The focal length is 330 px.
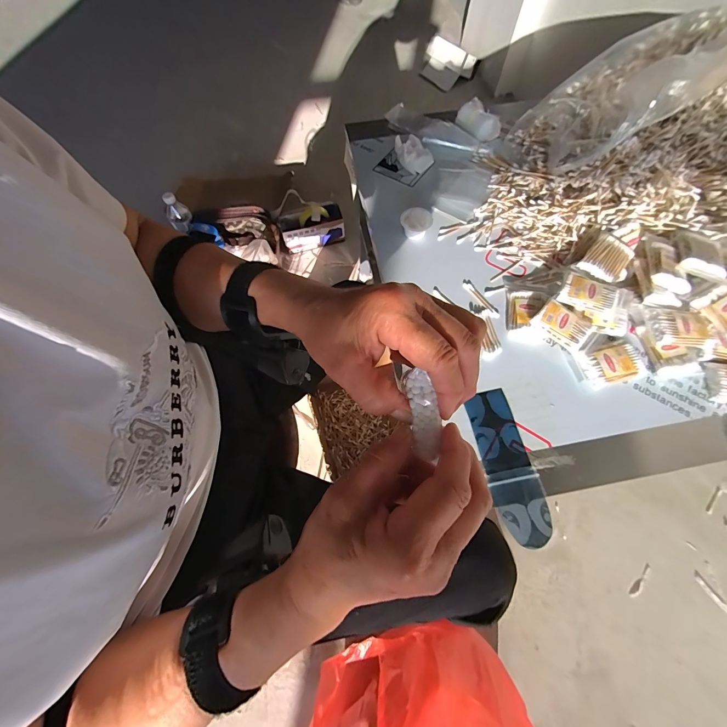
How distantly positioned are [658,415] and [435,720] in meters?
0.515

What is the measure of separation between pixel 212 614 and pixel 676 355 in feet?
2.002

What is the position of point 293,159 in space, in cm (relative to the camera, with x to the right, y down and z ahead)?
(-28.3, -82.6, 132.3)

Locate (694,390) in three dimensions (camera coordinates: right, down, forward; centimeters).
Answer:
(46.1, 3.8, 45.6)

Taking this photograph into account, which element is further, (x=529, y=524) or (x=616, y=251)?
(x=616, y=251)

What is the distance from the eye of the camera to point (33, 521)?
14.2 centimetres

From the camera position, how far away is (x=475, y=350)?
185 mm

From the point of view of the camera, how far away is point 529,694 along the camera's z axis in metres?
0.677

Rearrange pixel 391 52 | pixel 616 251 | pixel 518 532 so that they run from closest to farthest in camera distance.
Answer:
pixel 518 532 → pixel 616 251 → pixel 391 52

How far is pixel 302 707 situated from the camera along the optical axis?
2.183ft

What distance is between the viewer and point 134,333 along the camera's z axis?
0.193 meters

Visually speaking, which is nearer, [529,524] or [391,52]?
[529,524]

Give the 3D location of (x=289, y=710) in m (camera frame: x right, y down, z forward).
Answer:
(-0.151, 0.706, 0.666)

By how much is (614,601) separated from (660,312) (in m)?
0.684

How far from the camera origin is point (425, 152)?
631mm

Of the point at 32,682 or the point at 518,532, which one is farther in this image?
the point at 518,532

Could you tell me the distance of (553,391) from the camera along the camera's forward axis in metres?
0.462

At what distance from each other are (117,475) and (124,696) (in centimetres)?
12.9

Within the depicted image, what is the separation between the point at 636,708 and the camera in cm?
66.7

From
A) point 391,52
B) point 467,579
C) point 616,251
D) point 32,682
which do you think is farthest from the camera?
point 391,52

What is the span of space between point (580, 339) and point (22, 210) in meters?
0.567

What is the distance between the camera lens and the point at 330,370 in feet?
0.655

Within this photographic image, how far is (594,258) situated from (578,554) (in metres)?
0.693
